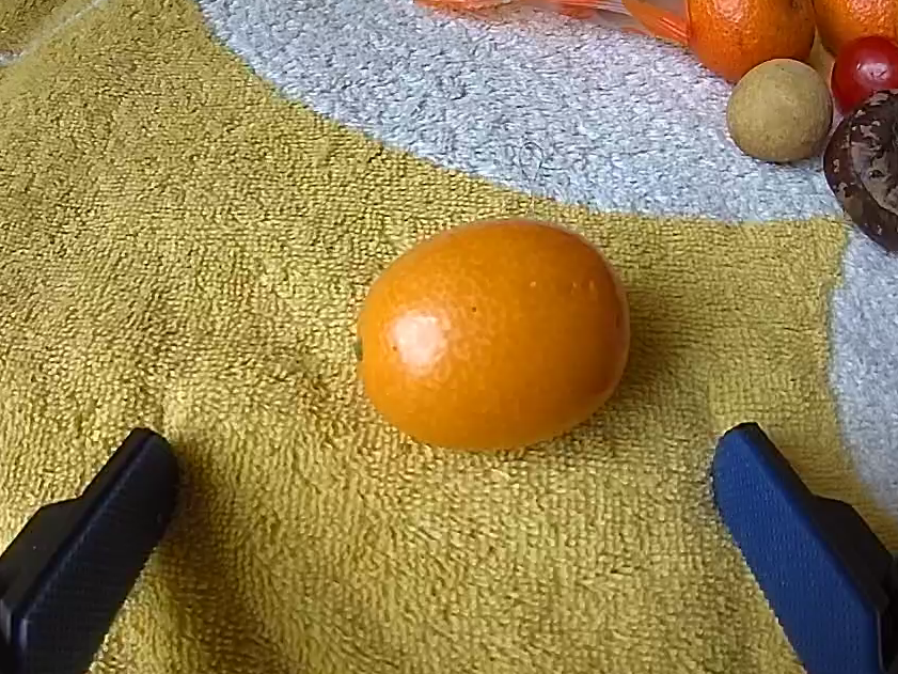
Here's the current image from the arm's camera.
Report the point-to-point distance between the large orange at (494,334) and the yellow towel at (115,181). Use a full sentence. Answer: The large orange at (494,334) and the yellow towel at (115,181) sit about 11.0 cm from each other.
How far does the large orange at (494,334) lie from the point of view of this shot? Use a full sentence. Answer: In this image, the depth of the large orange at (494,334) is roughly 9.3 cm.
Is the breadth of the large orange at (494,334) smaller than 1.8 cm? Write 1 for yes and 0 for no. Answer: 0
